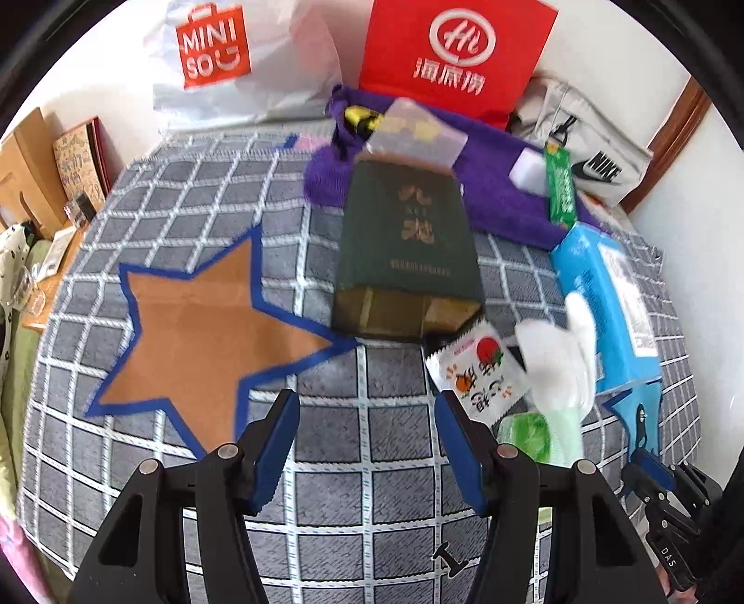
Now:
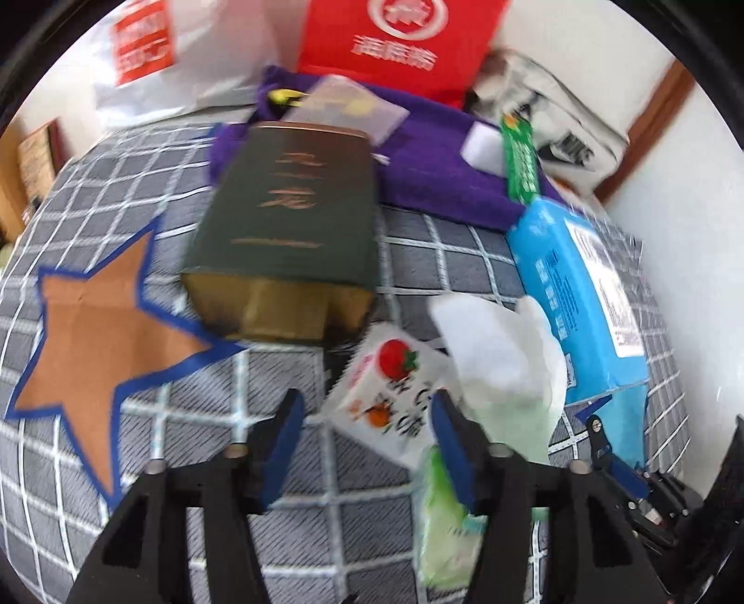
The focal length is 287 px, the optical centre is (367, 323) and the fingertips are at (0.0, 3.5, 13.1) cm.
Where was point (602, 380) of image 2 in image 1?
[624, 375]
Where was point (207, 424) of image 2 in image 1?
[335, 408]
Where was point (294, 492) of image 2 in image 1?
[409, 456]
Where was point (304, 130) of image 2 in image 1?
[412, 167]
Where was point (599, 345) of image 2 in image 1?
[622, 347]
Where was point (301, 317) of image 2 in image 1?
[413, 320]
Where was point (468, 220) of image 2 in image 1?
[522, 240]
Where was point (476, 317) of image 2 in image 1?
[542, 333]
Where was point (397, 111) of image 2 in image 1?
[460, 138]
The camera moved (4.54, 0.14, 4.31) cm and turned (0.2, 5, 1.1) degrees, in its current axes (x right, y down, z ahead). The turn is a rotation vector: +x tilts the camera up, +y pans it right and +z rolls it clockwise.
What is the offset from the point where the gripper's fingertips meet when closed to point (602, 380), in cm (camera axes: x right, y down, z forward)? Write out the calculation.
Same point in image 1: (624, 375)
Lens distortion: too large to triangulate
Depth ≈ 12.8 cm
Right of the camera ≈ 14.3 cm
Down from the camera ≈ 3.5 cm
From the fingertips = (right, down, depth) - fingertips = (14.3, 3.5, 12.8) - (0.0, 3.5, 13.1) = (14.3, 0.0, -0.3) cm
Between the fingers? no
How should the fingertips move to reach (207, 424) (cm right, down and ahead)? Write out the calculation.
Same point in image 1: (335, 408)
Lens distortion: too large to triangulate
Depth ≈ 11.6 cm
Right of the camera ≈ -7.7 cm
Down from the camera ≈ 4.9 cm
From the fingertips = (right, down, depth) - fingertips = (-7.7, 4.9, 11.6) - (0.0, 3.5, 13.1) = (-7.7, 1.4, -1.5) cm
Between the fingers? no
